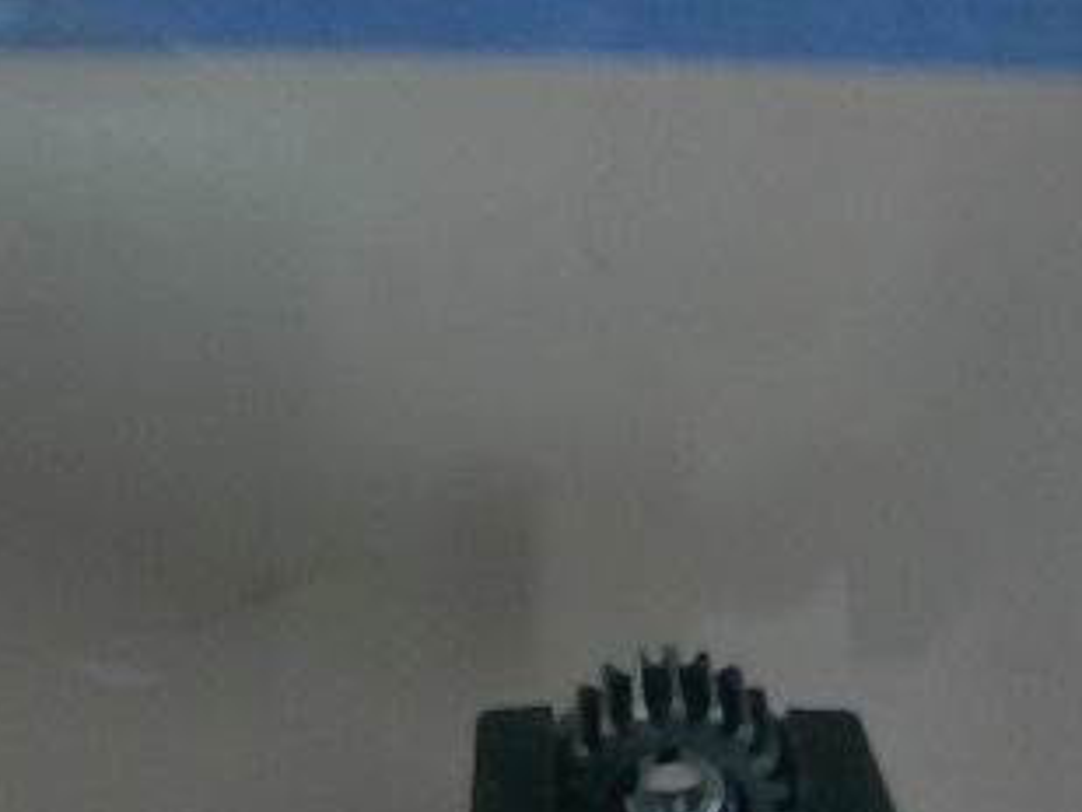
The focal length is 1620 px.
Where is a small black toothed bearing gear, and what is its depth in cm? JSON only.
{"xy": [677, 754], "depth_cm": 14.8}
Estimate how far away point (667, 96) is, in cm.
19.0
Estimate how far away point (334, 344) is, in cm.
19.5
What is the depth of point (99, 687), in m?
0.203
